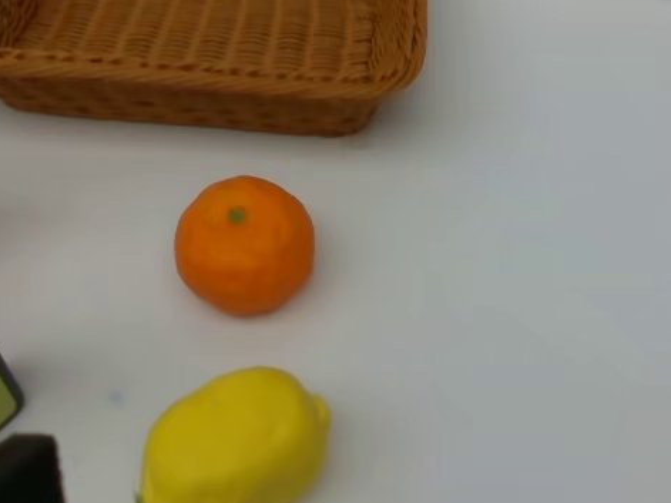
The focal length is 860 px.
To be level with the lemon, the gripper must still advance 20.0 centimeters.
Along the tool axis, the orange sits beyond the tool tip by 30.7 centimeters.
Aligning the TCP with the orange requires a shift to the left.
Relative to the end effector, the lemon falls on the left.
